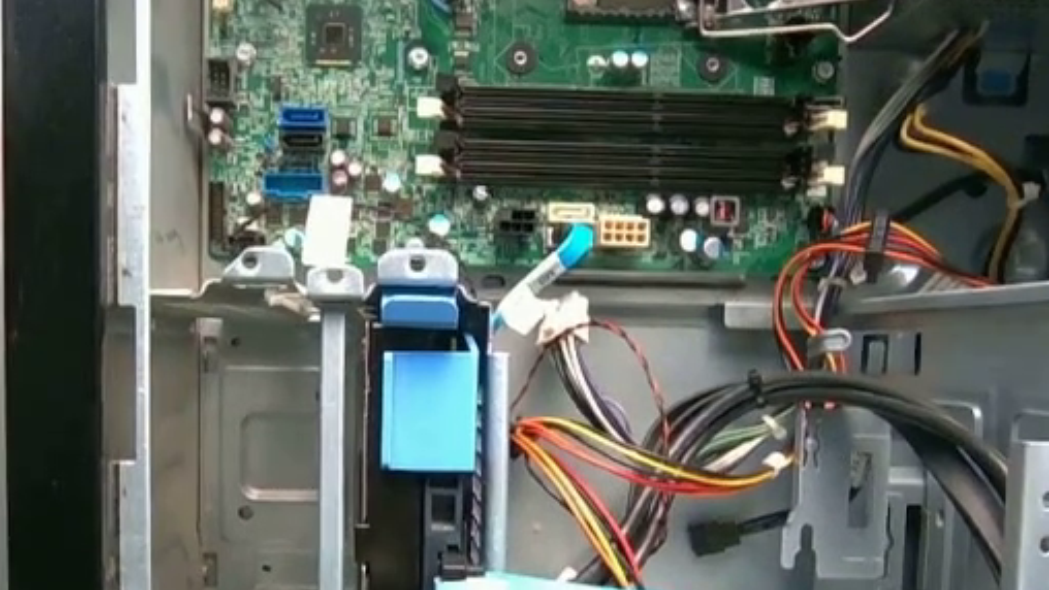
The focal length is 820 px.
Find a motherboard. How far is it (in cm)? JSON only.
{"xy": [482, 64], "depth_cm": 31.1}
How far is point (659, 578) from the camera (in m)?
0.342
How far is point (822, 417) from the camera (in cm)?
28.1
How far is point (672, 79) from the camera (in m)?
0.313
